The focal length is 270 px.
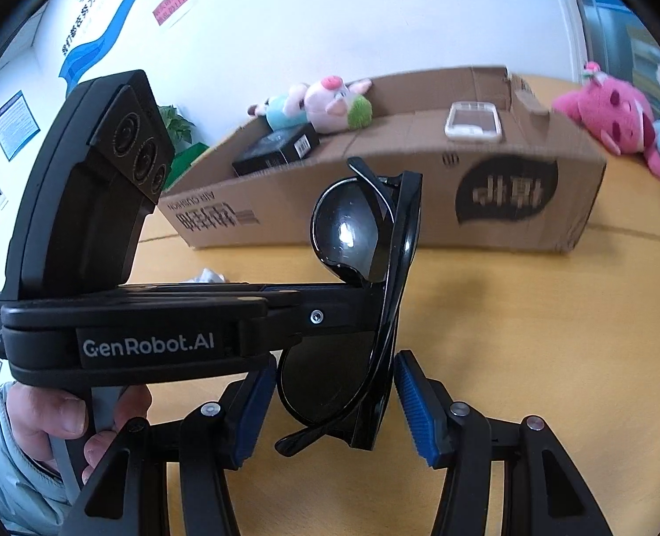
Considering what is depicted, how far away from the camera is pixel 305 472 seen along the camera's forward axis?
0.12 m

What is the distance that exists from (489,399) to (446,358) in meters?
0.04

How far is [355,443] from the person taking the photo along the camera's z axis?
104 mm

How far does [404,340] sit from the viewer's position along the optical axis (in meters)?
0.16

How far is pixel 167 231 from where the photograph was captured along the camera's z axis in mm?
442

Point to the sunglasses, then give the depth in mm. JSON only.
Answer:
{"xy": [352, 227], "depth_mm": 131}

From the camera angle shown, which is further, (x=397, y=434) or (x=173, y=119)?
(x=173, y=119)

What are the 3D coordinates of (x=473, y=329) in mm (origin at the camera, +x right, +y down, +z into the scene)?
(89, 37, 148)

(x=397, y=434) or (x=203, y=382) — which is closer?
(x=397, y=434)

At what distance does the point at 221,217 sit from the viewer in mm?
257

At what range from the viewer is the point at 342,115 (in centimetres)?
37.2

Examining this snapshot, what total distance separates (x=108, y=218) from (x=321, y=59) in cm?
97.8

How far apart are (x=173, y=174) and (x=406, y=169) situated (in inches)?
50.52

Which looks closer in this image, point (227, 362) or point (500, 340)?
point (227, 362)

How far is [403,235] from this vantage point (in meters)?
0.11

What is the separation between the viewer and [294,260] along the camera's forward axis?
0.814ft

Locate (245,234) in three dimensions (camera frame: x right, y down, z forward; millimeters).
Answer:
(-87, -36, 268)

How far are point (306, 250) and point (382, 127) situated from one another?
0.27 m
